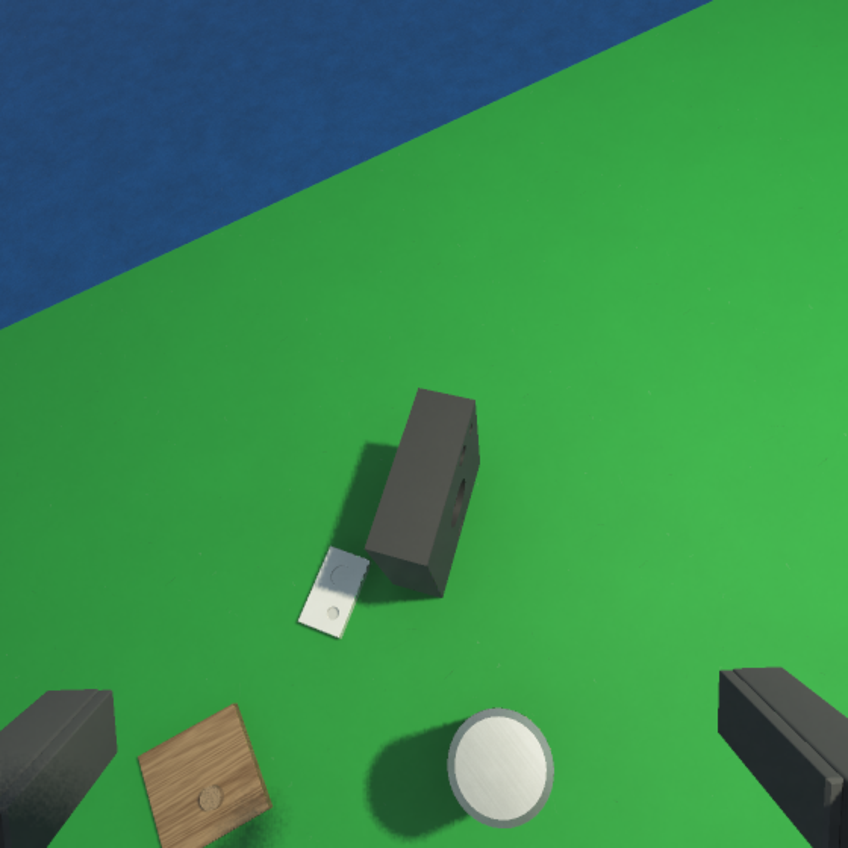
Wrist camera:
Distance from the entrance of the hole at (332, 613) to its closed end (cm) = 0.4
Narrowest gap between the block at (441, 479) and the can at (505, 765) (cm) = 8.5
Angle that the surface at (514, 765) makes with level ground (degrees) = 0
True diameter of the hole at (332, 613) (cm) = 1.0
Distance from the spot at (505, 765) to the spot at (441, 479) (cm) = 16.2
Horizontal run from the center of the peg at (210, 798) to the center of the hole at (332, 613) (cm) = 14.3
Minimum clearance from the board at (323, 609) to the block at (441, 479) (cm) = 2.1
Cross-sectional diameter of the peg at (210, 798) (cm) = 1.5
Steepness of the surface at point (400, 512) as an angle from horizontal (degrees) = 0
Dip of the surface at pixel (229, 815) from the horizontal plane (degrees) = 0
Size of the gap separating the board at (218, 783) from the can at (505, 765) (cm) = 13.4
